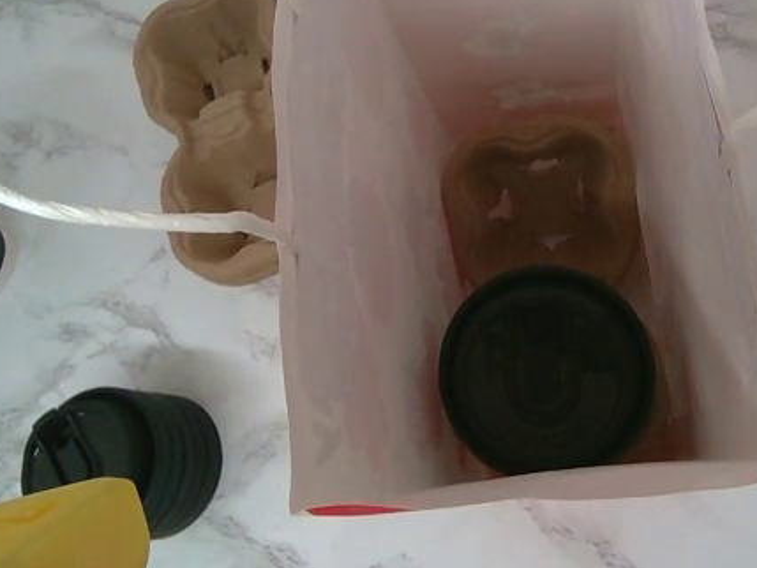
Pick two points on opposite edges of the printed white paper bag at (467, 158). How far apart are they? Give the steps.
Physical size ≈ 11.5 cm
Edges: (279, 169), (723, 144)
Apparent size = √((723 − 279)² + (169 − 144)²) = 445 px
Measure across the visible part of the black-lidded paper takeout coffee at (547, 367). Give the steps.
Physical size ≈ 8.8 cm
Edges: (440, 380), (654, 356)
Apparent size = √((654 − 440)² + (380 − 356)²) = 215 px
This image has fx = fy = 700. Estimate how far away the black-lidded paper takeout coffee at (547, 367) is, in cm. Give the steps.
Distance from the camera = focal length × physical size / apparent size = 700 × 8.8 / 215 = 28.7 cm
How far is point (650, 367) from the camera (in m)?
0.28
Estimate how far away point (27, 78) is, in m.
0.57
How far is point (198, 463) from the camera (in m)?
0.41
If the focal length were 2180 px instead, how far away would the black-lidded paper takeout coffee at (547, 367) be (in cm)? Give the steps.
Distance from the camera = focal length × physical size / apparent size = 2180 × 8.8 / 215 = 89.2 cm
